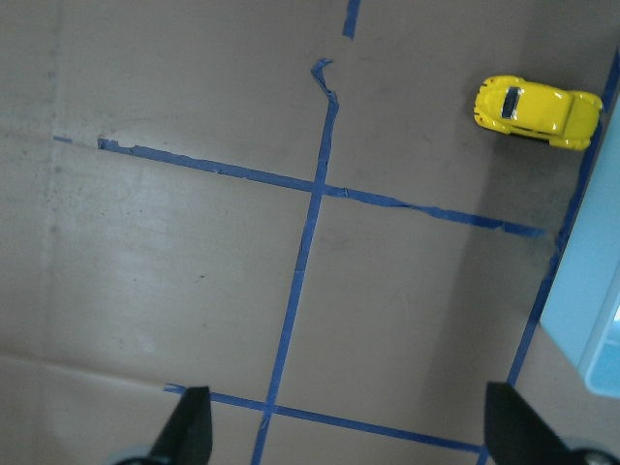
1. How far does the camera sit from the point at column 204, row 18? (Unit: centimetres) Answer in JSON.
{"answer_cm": 39.0}
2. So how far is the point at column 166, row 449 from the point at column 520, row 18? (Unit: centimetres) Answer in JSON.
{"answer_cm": 42.2}
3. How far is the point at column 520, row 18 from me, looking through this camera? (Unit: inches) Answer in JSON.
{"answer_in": 15.2}
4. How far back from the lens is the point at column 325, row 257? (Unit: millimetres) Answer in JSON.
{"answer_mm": 438}
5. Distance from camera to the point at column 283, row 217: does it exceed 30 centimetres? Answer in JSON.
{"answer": true}
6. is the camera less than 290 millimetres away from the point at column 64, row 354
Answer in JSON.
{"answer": false}
